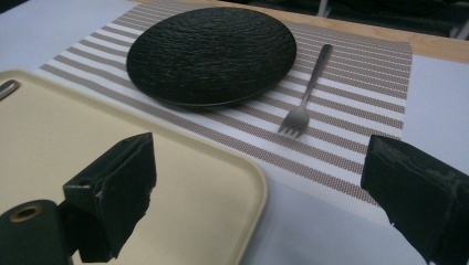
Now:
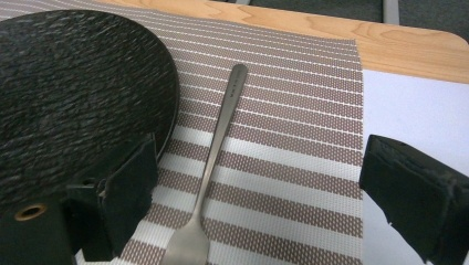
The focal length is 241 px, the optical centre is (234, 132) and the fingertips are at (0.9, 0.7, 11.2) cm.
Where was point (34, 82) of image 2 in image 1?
[210, 40]
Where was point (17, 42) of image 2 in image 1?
[201, 21]
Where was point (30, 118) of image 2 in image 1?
[208, 55]
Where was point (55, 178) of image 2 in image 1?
[227, 79]
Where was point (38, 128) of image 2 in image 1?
[212, 60]
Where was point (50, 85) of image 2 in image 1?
[218, 42]
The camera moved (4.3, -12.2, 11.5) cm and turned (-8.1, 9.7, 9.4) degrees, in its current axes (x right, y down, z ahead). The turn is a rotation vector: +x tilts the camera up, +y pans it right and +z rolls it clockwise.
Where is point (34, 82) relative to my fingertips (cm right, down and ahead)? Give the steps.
In image 1: (210, 40)
Lens distortion: small
Without the rotation = (210, 40) rotated by (8.1, -9.7, -9.4) degrees = (145, 3)
Parallax in x = 145 − 34 = 111 px
Pixels from centre = 145 − 234 = -89 px
Depth = (focal length × move right − pixels from centre × move ahead) ÷ parallax = (241 × 4.3 − (-89) × 11.5) ÷ 111 = (1036.3 − (-1023.5)) ÷ 111 = 2059.8 ÷ 111 = 18.6 cm
Right of the camera = (x − centre x) × depth ÷ focal length = (34 − 234) × 18.6 ÷ 241 = -15.4 cm
Down from the camera = (y − centre y) × depth ÷ focal length = (82 − 132) × 18.6 ÷ 241 = -3.9 cm
Offset = (right, down, depth) − fingertips = (-15.4, -3.9, 18.6) − (0.9, 0.7, 11.2) = (-16.3, -4.6, 7.4) cm
Between the fingers? no
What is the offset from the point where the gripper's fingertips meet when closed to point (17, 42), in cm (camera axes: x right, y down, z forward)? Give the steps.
In image 1: (201, 21)
Lens distortion: small
Without the rotation = (201, 21) rotated by (8.1, -9.7, -9.4) degrees = (130, -18)
Parallax in x = 130 − 17 = 113 px
Pixels from centre = 130 − 234 = -104 px
Depth = (focal length × move right − pixels from centre × move ahead) ÷ parallax = (241 × 4.3 − (-104) × 11.5) ÷ 113 = (1036.3 − (-1196)) ÷ 113 = 2232.3 ÷ 113 = 19.8 cm
Right of the camera = (x − centre x) × depth ÷ focal length = (17 − 234) × 19.8 ÷ 241 = -17.8 cm
Down from the camera = (y − centre y) × depth ÷ focal length = (42 − 132) × 19.8 ÷ 241 = -7.4 cm
Offset = (right, down, depth) − fingertips = (-17.8, -7.4, 19.8) − (0.9, 0.7, 11.2) = (-18.7, -8.1, 8.6) cm
Between the fingers? no
